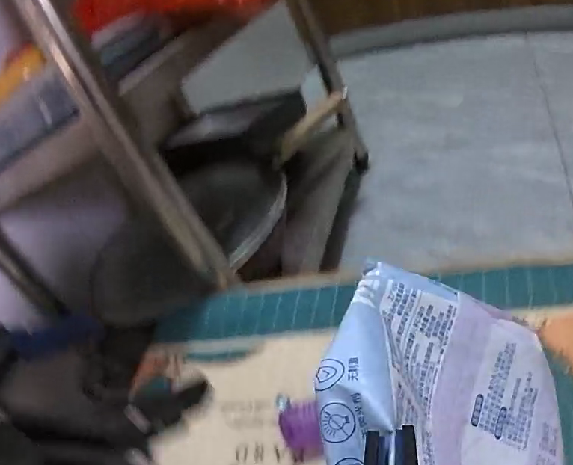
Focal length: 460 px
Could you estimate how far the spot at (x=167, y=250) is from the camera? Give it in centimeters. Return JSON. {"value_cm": 60.9}
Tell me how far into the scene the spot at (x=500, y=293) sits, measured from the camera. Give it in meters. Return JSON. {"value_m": 0.330}
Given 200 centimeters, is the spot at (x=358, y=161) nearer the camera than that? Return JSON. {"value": true}
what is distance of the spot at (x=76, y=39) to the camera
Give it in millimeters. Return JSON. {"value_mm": 324}
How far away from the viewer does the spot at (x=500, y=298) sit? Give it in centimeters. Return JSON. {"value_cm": 32.6}
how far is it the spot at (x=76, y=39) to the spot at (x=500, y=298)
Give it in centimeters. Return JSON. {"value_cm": 39.8}
